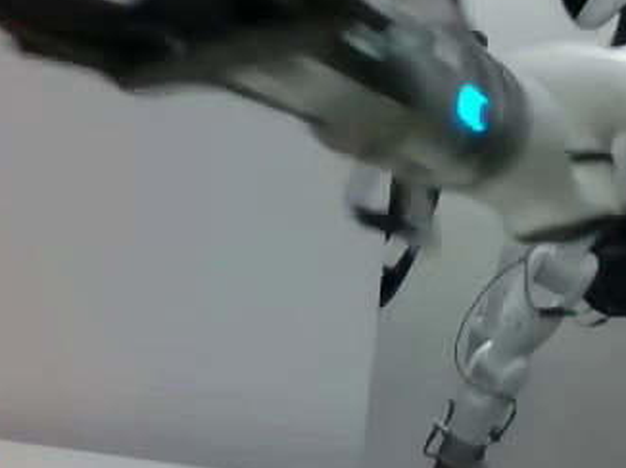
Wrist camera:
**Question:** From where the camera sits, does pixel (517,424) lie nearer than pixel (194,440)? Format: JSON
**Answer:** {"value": false}

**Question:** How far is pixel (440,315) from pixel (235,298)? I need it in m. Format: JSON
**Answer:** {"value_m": 1.77}

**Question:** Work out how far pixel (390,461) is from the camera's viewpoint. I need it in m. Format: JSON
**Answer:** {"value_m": 2.57}

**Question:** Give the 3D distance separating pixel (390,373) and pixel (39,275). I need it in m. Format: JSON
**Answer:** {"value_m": 1.81}

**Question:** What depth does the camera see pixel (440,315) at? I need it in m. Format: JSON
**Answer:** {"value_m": 2.57}

